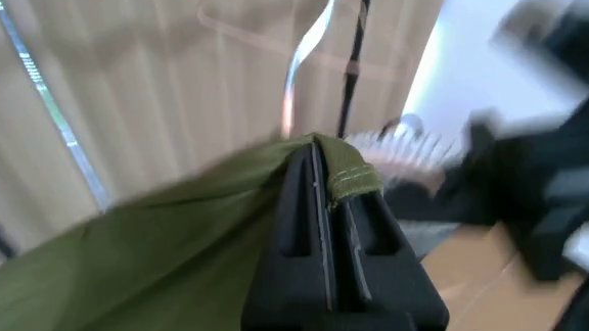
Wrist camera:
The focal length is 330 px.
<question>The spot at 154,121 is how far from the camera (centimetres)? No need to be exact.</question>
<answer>Roughly 84 cm</answer>
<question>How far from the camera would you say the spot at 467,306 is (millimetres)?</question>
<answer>Roughly 1190 mm</answer>
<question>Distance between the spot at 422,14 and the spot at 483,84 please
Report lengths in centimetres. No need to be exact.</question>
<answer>Roughly 38 cm</answer>
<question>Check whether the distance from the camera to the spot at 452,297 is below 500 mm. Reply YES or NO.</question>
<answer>NO</answer>
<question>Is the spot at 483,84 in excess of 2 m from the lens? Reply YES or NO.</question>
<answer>NO</answer>
